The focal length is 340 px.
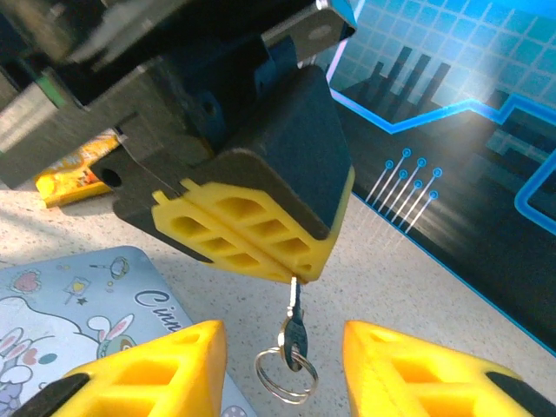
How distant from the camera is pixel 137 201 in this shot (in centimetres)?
8.7

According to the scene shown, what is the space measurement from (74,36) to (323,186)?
6.2cm

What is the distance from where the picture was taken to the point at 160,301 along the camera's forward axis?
0.237m

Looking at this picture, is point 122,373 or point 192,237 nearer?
point 122,373

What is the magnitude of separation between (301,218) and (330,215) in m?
0.010

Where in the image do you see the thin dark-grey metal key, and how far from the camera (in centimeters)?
(295, 323), 11.0 centimeters

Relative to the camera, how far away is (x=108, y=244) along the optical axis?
0.362m

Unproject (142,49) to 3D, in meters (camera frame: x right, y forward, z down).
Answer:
(-0.026, 0.064, -0.031)

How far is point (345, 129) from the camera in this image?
78.1cm

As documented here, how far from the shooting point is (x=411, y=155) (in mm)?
678

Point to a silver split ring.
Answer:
(287, 375)

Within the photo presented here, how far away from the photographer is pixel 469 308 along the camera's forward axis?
1.728 ft

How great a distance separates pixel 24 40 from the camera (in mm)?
67

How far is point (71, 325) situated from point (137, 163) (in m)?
0.169

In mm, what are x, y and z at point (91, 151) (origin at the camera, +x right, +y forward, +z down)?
(-234, 420, -75)

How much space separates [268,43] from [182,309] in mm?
195

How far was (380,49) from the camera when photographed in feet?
2.298

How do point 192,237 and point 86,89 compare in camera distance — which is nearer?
point 86,89

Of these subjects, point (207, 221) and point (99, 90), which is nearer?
point (99, 90)
